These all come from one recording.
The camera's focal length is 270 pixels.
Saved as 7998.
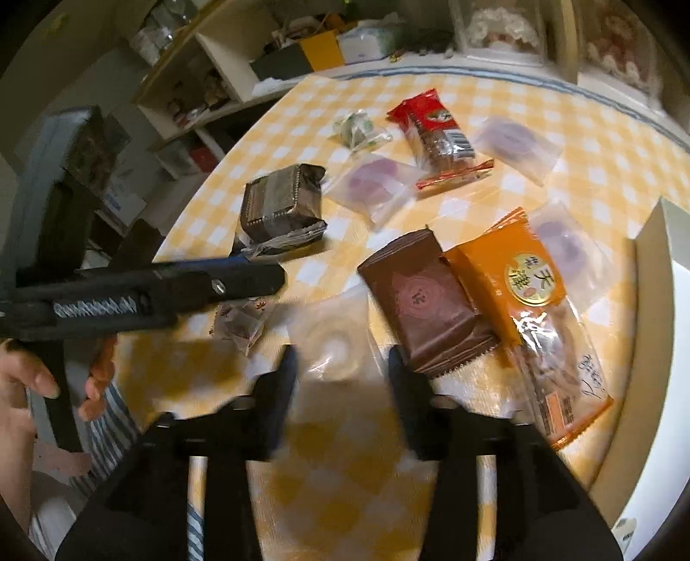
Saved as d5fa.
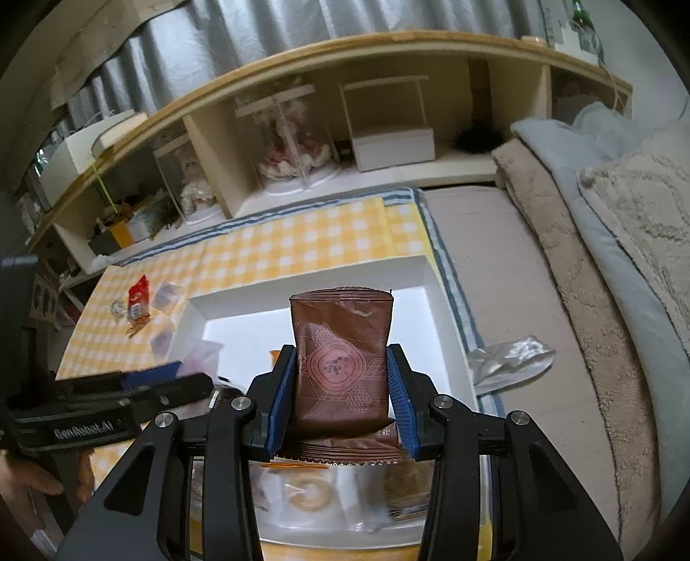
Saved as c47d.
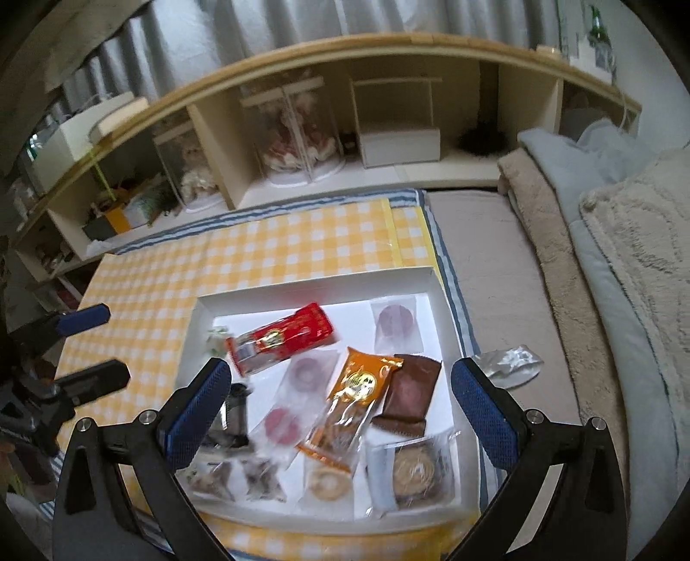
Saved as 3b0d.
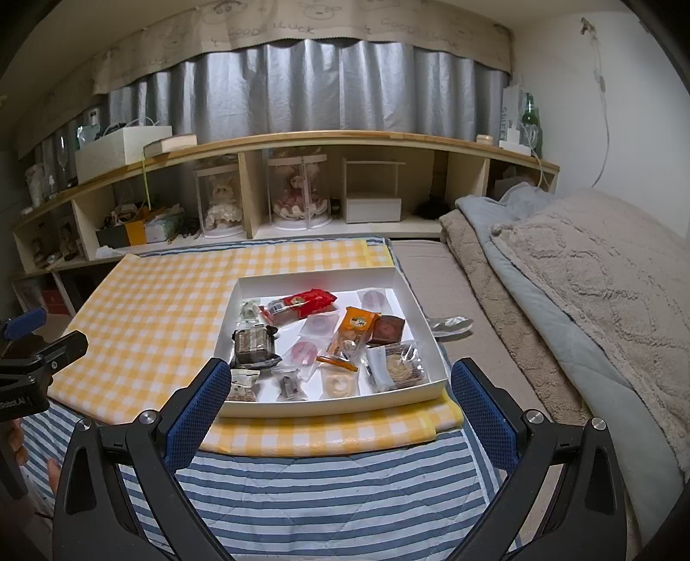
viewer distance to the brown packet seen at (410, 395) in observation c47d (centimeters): 24.1
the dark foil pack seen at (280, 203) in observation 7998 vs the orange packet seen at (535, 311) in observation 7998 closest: orange packet
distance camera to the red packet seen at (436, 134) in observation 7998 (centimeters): 16.4
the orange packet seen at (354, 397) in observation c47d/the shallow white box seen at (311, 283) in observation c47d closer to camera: orange packet
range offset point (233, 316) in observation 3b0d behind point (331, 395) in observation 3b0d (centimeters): 9.7
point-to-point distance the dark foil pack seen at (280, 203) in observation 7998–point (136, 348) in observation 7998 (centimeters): 22.0
